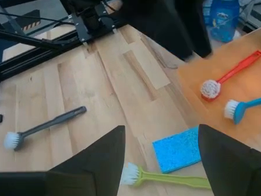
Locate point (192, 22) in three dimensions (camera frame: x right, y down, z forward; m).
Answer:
(0.066, -0.081, 0.197)

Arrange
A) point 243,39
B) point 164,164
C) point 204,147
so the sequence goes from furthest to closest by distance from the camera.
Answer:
1. point 243,39
2. point 164,164
3. point 204,147

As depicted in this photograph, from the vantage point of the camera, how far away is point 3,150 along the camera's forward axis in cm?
48.3

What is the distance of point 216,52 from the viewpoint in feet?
1.336

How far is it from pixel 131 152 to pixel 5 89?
480 millimetres

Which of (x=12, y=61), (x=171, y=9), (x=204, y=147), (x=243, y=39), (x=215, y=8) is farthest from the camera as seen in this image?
(x=12, y=61)

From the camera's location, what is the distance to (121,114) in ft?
1.472

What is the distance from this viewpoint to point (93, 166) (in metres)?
0.061

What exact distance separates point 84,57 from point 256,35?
476 millimetres

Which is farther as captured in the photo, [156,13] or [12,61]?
[12,61]

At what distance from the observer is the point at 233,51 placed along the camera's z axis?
423 mm

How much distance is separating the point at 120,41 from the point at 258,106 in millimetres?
426

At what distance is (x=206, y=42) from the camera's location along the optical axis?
189mm

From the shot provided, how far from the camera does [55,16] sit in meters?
2.720

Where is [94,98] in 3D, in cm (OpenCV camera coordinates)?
(-9.1, 0.2, 49.9)

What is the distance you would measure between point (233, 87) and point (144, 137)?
8.93 inches

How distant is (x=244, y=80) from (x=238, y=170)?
0.411 metres

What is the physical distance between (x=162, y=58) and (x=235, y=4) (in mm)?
209

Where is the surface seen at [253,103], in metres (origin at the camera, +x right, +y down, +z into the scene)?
(0.242, 0.011, 0.353)

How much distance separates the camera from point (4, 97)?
60.2cm

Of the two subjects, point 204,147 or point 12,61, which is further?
point 12,61

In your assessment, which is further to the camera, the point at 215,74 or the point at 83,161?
the point at 215,74

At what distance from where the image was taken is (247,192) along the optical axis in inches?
2.38
